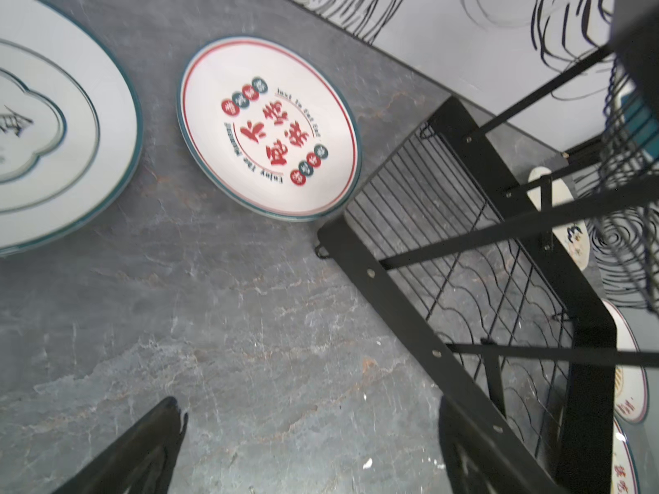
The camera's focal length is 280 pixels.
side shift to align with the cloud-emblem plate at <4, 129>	221 mm left.
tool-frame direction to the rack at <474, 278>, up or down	Down.
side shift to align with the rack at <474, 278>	219 mm right.
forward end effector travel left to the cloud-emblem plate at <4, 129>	159 mm.
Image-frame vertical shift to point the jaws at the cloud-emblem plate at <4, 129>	Up.
